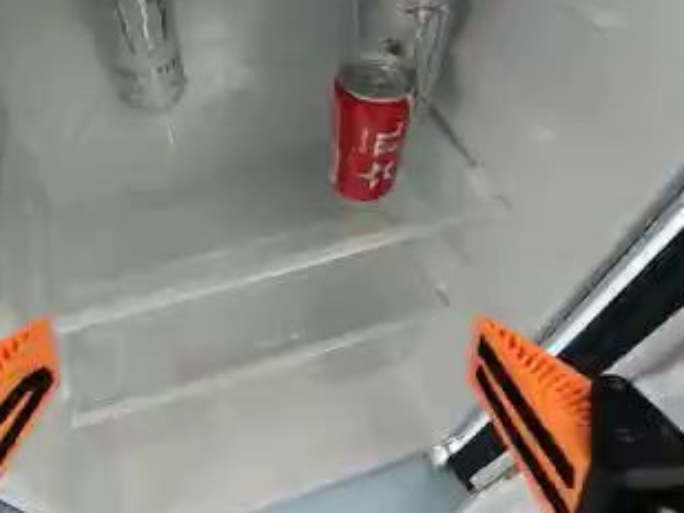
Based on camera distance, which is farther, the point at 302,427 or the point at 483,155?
the point at 302,427

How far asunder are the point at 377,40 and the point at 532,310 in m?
0.248

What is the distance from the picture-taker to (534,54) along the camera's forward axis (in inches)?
14.20

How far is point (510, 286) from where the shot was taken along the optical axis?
477mm

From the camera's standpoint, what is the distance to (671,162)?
305mm

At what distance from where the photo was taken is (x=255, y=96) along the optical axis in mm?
571

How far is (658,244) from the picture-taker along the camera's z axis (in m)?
0.344

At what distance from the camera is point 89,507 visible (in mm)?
490

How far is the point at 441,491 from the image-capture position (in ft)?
2.211

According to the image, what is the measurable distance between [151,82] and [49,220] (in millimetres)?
207

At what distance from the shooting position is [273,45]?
1.753 ft

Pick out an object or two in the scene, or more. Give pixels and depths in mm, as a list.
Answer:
- red can [372, 135]: 368 mm
- silver can [419, 3]: 364 mm
- fridge shelf [193, 237]: 585 mm

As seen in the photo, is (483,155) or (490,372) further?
(483,155)

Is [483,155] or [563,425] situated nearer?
[563,425]

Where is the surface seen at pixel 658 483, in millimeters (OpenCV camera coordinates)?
(66, 48, 128)

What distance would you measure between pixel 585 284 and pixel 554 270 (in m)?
0.025

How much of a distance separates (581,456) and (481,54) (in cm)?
34.2

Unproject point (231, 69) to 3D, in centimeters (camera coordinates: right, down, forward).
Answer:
(-11.6, -19.7, 53.3)
